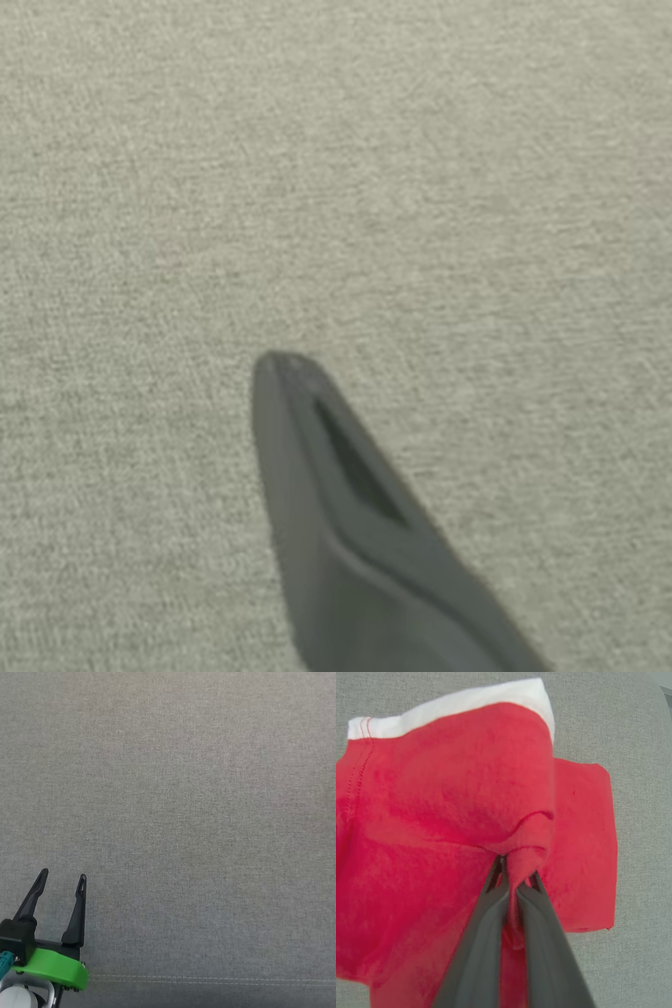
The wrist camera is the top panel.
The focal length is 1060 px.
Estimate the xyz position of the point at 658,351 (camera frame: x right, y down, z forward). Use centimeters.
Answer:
(6.4, 0.3, 24.7)

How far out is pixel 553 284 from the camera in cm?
25.6

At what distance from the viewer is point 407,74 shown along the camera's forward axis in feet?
1.033

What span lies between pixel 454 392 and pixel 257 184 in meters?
0.073

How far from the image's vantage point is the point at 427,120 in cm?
29.8

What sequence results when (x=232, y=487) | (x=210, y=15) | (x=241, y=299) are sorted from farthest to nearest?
1. (x=210, y=15)
2. (x=241, y=299)
3. (x=232, y=487)

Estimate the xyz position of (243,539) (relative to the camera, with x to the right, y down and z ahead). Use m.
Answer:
(-0.016, 0.036, 0.191)

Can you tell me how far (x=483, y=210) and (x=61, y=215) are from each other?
0.329 feet

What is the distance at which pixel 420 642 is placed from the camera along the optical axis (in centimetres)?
8.1

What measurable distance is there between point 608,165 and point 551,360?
77 mm

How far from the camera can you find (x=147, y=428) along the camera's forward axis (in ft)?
0.667

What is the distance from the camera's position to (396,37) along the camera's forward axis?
0.334 metres

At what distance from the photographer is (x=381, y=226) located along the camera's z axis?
0.260m

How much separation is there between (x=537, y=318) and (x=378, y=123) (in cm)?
7.5

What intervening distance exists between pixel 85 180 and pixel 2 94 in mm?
48

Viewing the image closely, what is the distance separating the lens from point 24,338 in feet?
0.697

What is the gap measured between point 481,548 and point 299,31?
0.185 metres

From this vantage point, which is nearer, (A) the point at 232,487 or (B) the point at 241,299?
(A) the point at 232,487

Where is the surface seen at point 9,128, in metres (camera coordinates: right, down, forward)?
(-0.083, -0.055, 0.265)

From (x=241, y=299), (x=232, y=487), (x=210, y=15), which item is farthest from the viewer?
(x=210, y=15)

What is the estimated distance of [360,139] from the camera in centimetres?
28.7
